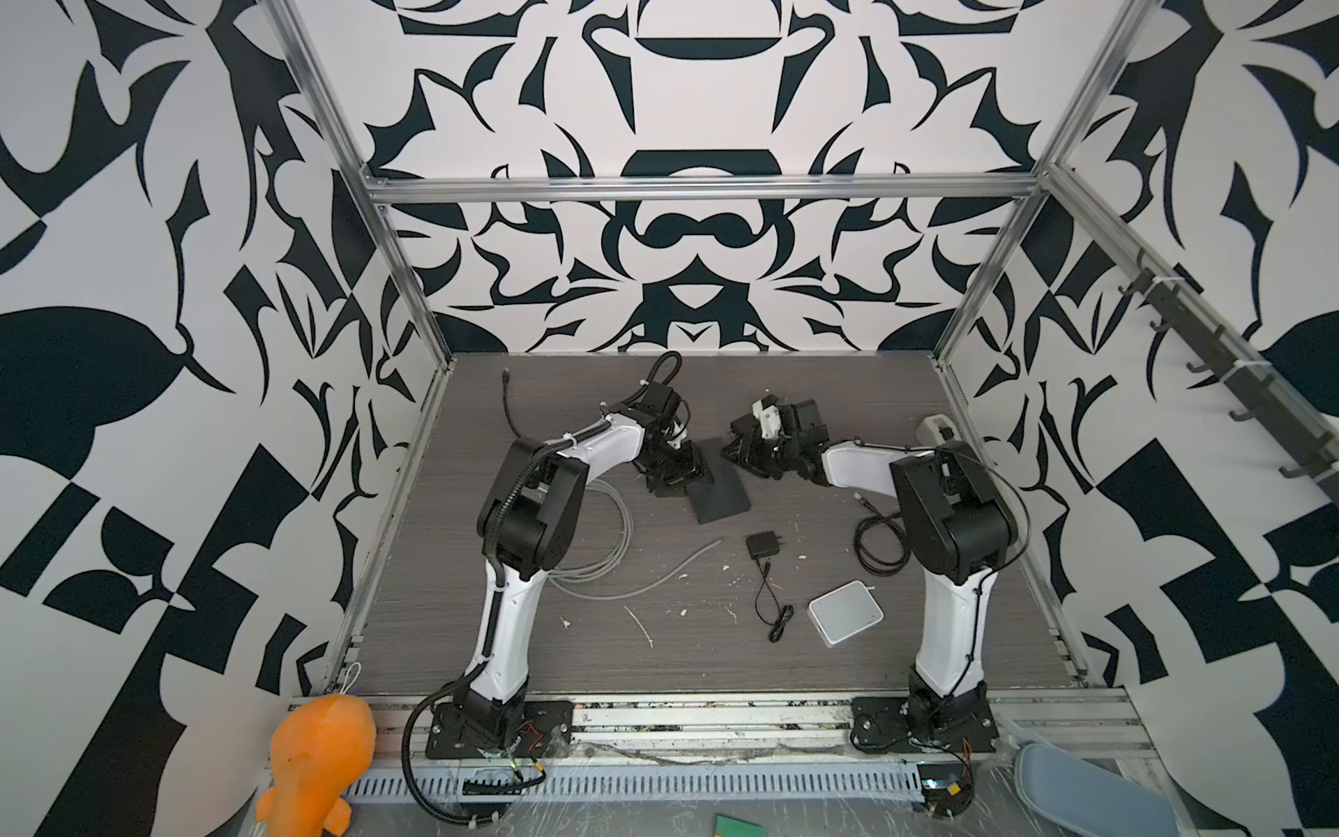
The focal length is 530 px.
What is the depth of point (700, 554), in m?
0.923
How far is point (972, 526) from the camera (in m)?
0.553
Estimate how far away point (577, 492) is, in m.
0.588
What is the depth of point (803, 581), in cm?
89.4
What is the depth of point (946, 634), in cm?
61.0
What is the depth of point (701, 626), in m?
0.860
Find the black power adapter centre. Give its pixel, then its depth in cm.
(761, 545), 92.3 cm
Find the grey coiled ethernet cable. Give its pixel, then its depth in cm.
(610, 582), 89.9 cm
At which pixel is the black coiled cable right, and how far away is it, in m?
(879, 569), 0.907 m
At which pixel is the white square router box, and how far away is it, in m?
(848, 609), 0.858 m
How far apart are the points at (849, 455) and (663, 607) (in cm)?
39.7
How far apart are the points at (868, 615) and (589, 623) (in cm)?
44.8
